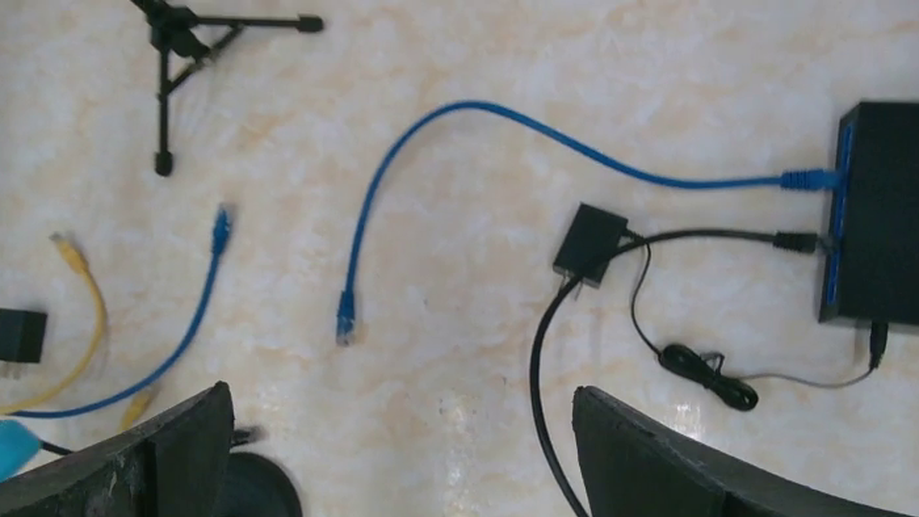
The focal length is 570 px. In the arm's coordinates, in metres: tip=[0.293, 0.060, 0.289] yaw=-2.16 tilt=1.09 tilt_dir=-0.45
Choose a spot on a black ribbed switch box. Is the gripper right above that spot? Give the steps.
Black ribbed switch box: at (897, 281)
Where the gripper would land: (509, 419)
Offset right in the image: about 0.238 m
Offset up in the image: about 0.078 m
Image right, in the arm's axes = (cos(yaw), sin(yaw)) = (cos(-2.16), sin(-2.16)) = (-0.556, -0.831)
Image up, in the arm's axes = (-sin(yaw), cos(yaw)) = (0.831, -0.556)
Move = offset right * image right + offset up * image up = 0.238 * (-0.556, -0.831) + 0.078 * (0.831, -0.556) = (-0.068, -0.241) m
Goal = tip + move = (0.293, 0.060) + (-0.068, -0.241) = (0.225, -0.181) m
Distance to move = sqrt((-0.068)^2 + (-0.241)^2) = 0.250 m
Lined up (within 0.02 m)? 0.250 >= 0.02, so no
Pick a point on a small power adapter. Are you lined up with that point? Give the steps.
Small power adapter: at (595, 232)
Where the gripper would land: (509, 419)
Offset right in the image: about 0.066 m
Offset up in the image: about 0.125 m
Image right, in the arm's axes = (cos(yaw), sin(yaw)) = (cos(-2.16), sin(-2.16)) = (-0.556, -0.831)
Image up, in the arm's axes = (-sin(yaw), cos(yaw)) = (0.831, -0.556)
Move = offset right * image right + offset up * image up = 0.066 * (-0.556, -0.831) + 0.125 * (0.831, -0.556) = (0.067, -0.124) m
Goal = tip + move = (0.293, 0.060) + (0.067, -0.124) = (0.360, -0.064) m
Distance to move = sqrt(0.067^2 + (-0.124)^2) = 0.141 m
Lined up (within 0.02 m)? 0.141 >= 0.02, so no
